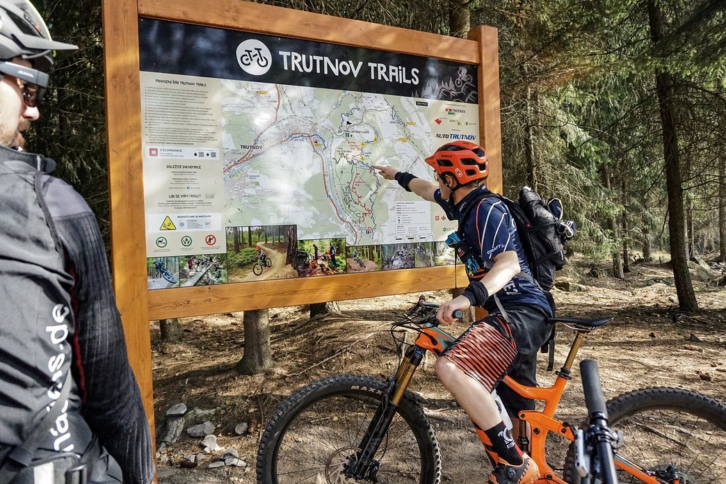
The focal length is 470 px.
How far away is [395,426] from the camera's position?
279 centimetres

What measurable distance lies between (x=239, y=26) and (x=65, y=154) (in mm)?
4730

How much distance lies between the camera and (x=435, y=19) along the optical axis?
7.85 meters

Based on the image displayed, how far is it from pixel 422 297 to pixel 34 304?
2.36m

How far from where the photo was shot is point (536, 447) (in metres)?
2.80

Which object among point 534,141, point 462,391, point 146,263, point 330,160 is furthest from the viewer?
point 534,141

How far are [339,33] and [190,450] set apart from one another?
3625mm

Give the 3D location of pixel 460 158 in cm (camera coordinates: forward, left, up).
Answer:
(310, -64, 55)

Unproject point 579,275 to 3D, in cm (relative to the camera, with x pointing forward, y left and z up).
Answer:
(1336, -609, -93)

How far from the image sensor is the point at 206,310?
10.7 feet

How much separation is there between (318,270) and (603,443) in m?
2.61

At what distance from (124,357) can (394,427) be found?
1.95 meters

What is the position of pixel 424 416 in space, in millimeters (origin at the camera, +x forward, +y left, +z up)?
(2791, -361, -1026)

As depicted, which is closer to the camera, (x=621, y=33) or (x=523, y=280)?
(x=523, y=280)

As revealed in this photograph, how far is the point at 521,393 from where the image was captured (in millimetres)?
2878

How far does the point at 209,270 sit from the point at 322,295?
0.89 m

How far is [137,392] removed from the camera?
1.26m

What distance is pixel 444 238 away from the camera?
4435 millimetres

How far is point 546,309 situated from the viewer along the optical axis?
9.66ft

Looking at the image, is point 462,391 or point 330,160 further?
point 330,160

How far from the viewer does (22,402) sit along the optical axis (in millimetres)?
972

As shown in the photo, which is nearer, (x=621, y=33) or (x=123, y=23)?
(x=123, y=23)

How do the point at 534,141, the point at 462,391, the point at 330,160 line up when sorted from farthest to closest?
the point at 534,141, the point at 330,160, the point at 462,391
